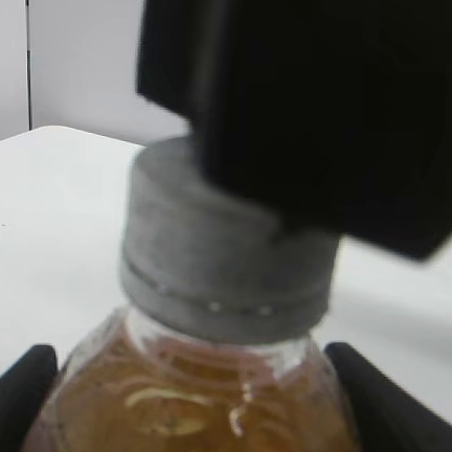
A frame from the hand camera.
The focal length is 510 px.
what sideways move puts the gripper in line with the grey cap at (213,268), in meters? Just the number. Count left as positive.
-0.002
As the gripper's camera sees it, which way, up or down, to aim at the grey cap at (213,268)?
up
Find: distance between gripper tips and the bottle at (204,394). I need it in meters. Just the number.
0.045
